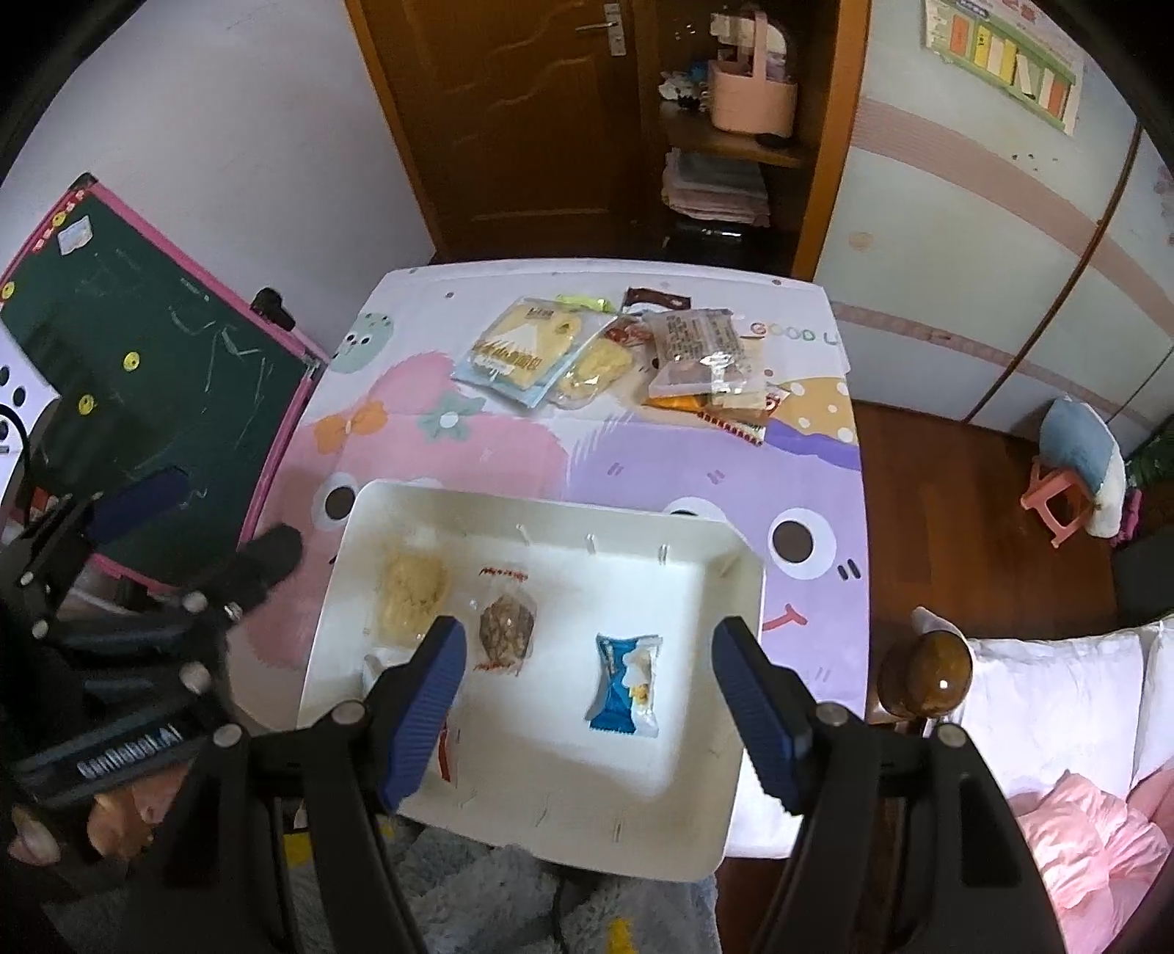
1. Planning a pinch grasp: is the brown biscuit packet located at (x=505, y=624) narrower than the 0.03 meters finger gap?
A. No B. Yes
A.
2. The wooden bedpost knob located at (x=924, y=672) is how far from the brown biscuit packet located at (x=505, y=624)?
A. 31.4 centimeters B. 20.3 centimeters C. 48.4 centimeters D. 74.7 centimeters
C.
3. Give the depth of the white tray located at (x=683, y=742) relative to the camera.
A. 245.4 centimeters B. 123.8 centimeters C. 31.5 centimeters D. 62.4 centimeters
C.
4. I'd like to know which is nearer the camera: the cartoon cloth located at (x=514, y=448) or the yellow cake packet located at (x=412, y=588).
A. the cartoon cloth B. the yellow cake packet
B.
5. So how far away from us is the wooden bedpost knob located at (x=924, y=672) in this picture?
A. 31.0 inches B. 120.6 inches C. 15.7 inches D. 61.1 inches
C.
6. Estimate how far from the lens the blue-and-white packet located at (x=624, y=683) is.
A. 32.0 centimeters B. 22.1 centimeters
A.
